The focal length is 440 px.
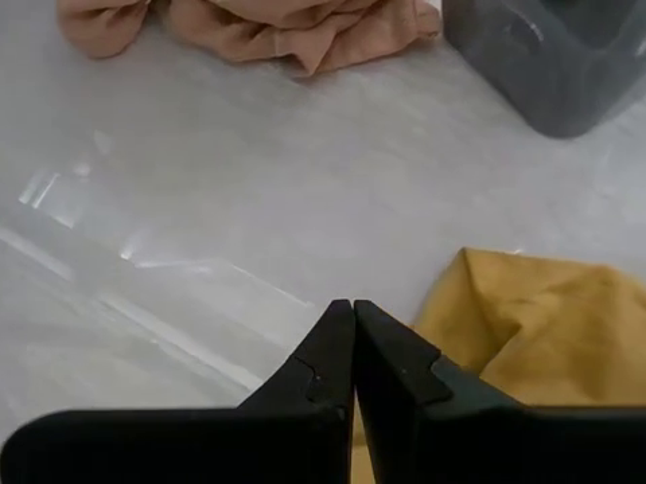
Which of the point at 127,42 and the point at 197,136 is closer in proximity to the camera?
the point at 197,136

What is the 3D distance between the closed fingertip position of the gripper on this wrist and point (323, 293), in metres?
0.148

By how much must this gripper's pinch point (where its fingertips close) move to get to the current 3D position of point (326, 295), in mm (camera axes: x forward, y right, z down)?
(147, -7, 12)

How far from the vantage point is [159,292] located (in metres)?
0.273

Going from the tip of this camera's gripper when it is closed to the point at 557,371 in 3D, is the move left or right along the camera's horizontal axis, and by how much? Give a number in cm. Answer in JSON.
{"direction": "right", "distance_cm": 9.7}

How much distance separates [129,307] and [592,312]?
25.5 centimetres

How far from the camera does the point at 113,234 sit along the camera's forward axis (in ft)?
0.951

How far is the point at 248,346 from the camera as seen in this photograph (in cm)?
25.4

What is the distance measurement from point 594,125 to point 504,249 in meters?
0.092

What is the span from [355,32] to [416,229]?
0.461ft

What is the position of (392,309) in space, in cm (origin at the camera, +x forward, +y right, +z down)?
(24.8, 3.9, 3.8)

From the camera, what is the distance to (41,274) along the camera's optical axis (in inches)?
11.40

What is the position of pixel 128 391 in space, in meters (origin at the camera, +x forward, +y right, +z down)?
(0.257, -0.116, 0.089)

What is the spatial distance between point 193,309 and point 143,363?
43 mm

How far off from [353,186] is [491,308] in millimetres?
112

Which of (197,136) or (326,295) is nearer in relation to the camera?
(326,295)

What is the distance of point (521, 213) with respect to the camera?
0.253 m

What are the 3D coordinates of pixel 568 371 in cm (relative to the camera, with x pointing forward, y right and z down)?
(19.6, 11.0, 5.8)

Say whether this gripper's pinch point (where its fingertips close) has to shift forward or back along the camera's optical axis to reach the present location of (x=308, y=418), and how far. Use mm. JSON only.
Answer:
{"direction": "back", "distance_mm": 74}

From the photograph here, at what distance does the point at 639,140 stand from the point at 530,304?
137 mm

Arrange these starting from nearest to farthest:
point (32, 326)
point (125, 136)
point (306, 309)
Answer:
point (306, 309) < point (32, 326) < point (125, 136)

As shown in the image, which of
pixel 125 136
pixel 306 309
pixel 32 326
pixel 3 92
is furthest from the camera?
pixel 3 92

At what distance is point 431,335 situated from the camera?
22.4 centimetres

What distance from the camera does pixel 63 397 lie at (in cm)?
26.2

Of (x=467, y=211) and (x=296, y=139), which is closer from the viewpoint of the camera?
(x=467, y=211)

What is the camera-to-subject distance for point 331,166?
280 mm

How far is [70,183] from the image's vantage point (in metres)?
0.308
